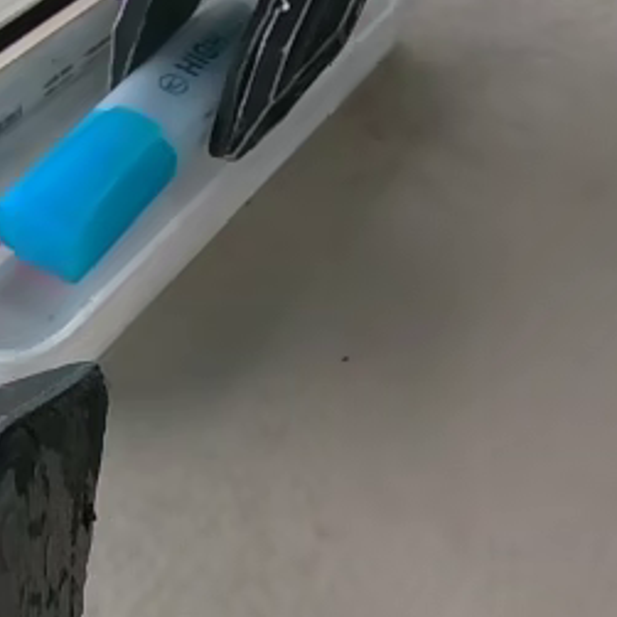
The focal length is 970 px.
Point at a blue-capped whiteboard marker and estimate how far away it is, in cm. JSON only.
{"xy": [79, 197], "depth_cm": 21.6}
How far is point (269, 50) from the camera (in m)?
0.23
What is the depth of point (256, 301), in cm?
23.2
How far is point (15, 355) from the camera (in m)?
0.21
